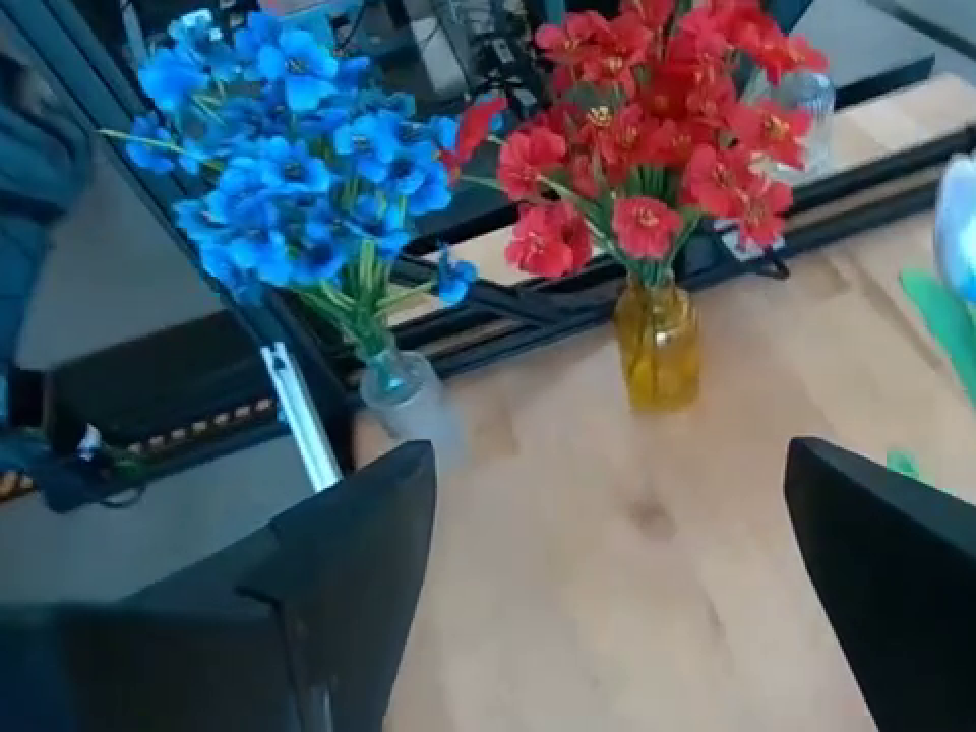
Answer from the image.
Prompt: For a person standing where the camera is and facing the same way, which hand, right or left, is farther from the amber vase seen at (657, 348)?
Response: Left.

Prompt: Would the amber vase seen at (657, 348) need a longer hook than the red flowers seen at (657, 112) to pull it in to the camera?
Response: Yes.

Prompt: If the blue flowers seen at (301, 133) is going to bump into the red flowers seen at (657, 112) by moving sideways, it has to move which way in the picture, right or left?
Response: Right.

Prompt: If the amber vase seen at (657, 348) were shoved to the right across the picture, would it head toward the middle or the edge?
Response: The edge.

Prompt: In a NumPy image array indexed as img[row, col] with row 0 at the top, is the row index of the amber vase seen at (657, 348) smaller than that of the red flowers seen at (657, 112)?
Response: No.

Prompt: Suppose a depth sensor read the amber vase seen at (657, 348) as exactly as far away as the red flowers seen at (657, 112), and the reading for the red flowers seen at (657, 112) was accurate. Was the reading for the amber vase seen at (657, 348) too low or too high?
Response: Too low.

